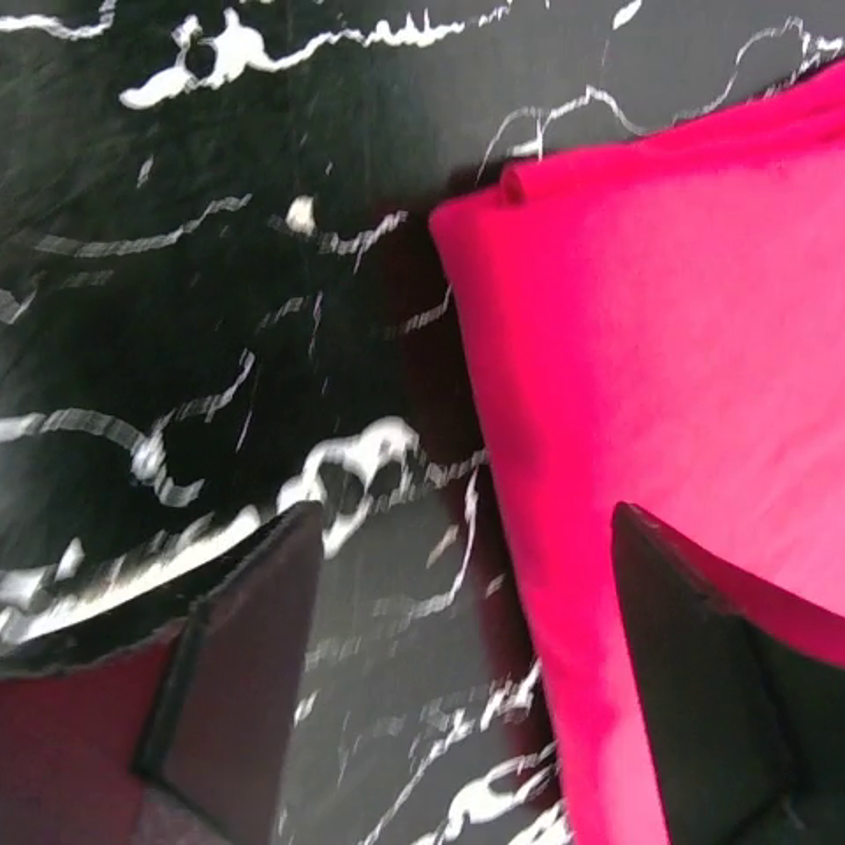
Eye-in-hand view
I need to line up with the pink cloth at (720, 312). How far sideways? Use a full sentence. The lateral offset of the pink cloth at (720, 312) from the gripper fingertips is 6.5 centimeters right.
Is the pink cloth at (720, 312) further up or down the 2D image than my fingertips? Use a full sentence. In the 2D image, the pink cloth at (720, 312) appears further up.
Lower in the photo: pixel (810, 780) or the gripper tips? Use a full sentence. Pixel (810, 780) is lower in the photo.
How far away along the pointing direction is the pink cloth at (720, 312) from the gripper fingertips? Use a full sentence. The forward distance from the fingertips along the approach axis to the pink cloth at (720, 312) is 5.4 centimeters.
